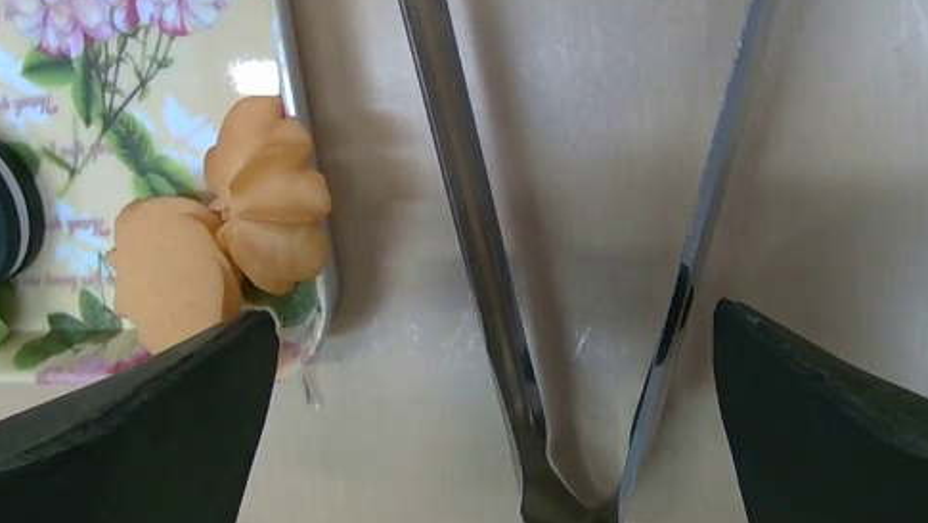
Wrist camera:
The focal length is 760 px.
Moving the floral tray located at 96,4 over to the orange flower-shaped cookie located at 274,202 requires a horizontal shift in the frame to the right.
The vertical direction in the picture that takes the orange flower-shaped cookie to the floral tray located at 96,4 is up.
